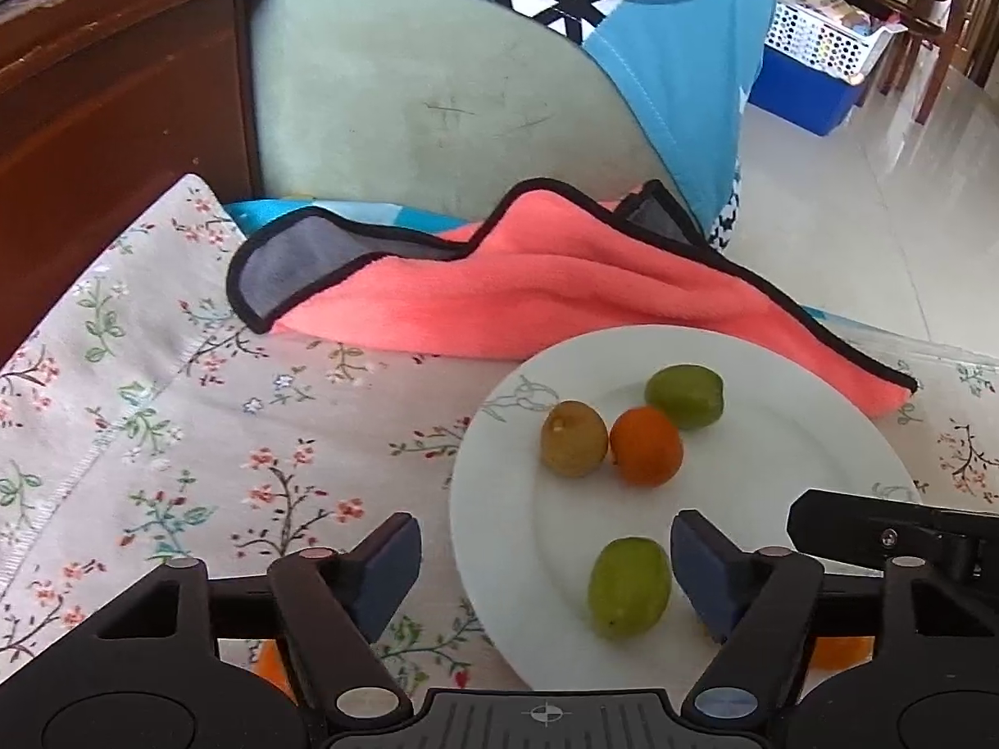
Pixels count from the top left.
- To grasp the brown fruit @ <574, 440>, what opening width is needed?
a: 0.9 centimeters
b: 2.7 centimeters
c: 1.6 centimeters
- b
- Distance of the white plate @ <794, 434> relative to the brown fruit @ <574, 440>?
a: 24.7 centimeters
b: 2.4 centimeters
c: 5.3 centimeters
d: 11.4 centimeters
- d
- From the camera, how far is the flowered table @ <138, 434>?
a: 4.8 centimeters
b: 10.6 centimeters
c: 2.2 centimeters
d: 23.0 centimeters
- d
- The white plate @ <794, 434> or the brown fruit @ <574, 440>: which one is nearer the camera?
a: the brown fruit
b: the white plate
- a
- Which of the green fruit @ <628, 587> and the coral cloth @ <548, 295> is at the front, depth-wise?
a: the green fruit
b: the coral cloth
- a
